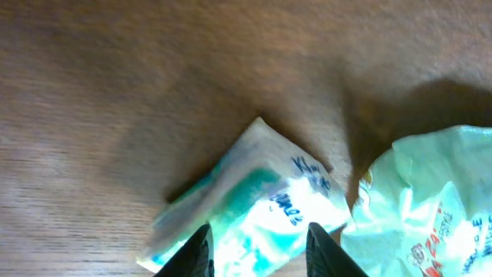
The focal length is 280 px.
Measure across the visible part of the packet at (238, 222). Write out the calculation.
True size ≈ 5.0 cm
Edges: (198, 182), (281, 266)
Size in pixels = sqrt((281 - 198)^2 + (266 - 182)^2) = 118 px
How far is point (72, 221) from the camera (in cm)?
13.9
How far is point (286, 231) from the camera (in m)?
0.11
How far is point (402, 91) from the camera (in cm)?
11.0
